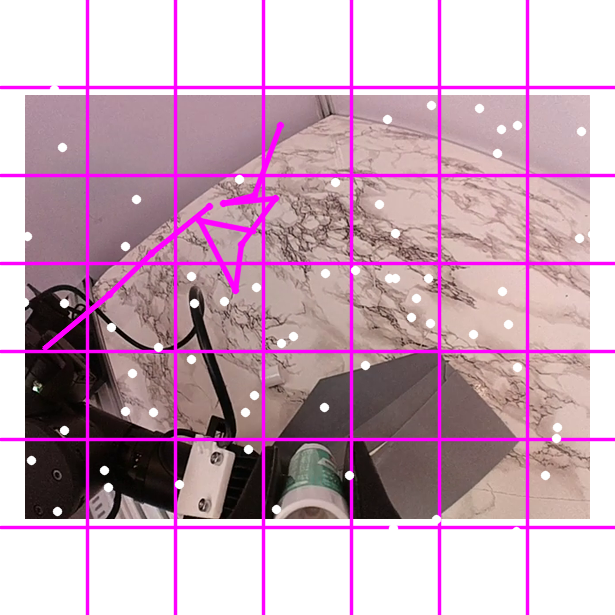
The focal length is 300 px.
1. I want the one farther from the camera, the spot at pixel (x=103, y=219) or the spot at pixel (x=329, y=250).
spot at pixel (x=103, y=219)
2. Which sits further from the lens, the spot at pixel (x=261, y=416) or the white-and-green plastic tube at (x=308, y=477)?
spot at pixel (x=261, y=416)
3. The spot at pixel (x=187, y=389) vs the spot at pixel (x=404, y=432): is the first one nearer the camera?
no
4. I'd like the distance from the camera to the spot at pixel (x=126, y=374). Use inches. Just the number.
14.6
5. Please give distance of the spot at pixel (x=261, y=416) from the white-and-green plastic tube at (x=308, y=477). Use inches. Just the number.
9.1
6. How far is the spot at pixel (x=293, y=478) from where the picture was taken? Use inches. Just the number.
2.9
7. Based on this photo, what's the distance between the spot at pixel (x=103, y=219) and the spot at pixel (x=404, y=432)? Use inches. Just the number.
25.6
